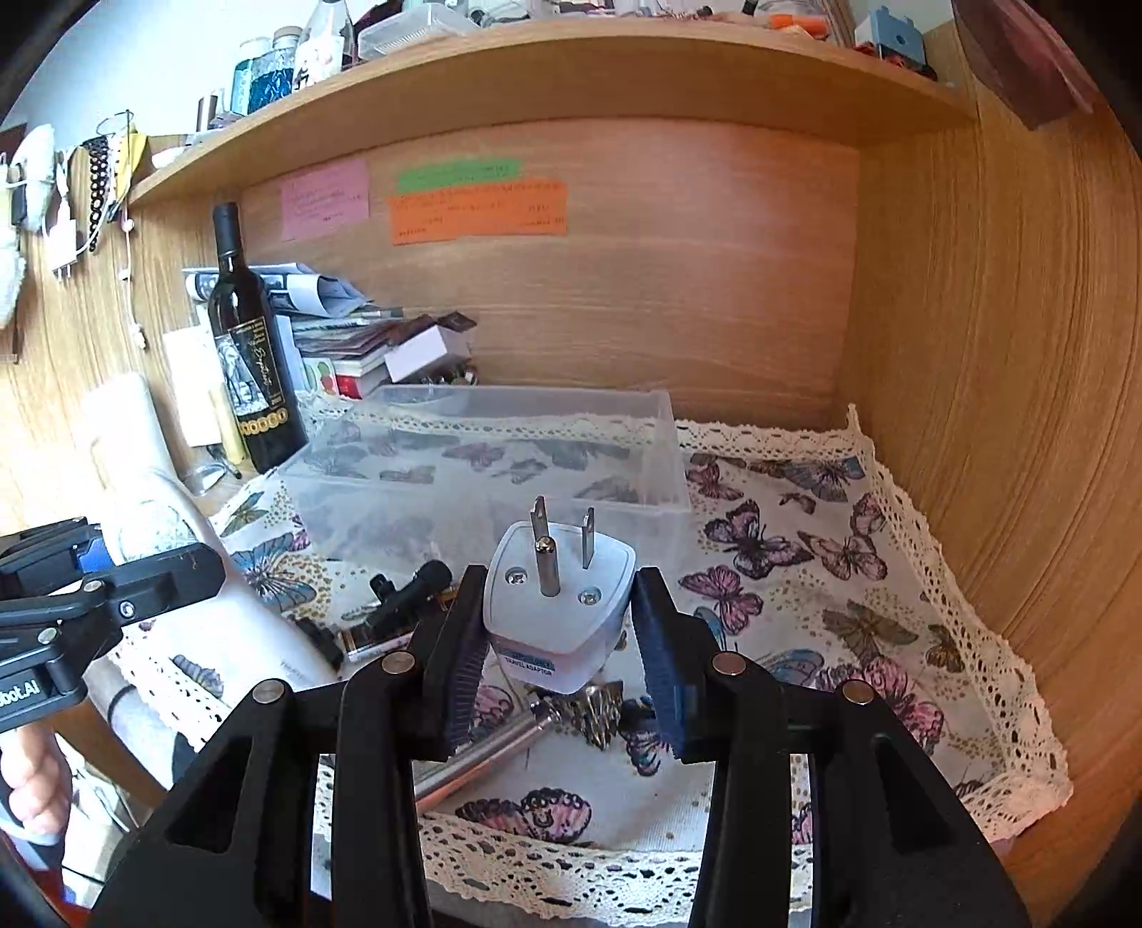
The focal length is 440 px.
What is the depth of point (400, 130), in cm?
32.1
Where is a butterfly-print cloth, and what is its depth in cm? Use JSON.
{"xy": [811, 565], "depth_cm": 26.3}
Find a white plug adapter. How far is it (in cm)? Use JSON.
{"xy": [553, 642], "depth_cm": 9.3}
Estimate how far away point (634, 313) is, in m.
0.442
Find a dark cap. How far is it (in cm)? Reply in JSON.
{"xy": [228, 233], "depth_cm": 28.5}
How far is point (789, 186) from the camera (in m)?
0.330
